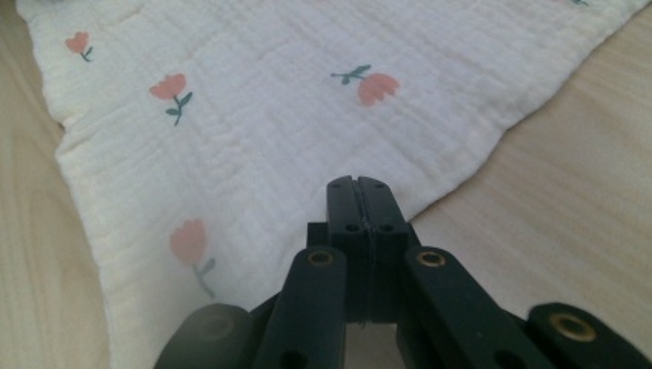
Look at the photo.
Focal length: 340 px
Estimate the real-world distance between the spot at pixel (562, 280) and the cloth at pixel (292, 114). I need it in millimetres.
111
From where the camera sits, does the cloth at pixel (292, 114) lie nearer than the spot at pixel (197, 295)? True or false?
false
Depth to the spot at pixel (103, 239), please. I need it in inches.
4.9
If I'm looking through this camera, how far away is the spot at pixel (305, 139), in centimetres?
13.5
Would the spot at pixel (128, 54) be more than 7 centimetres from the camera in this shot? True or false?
true
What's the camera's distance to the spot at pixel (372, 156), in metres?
0.127
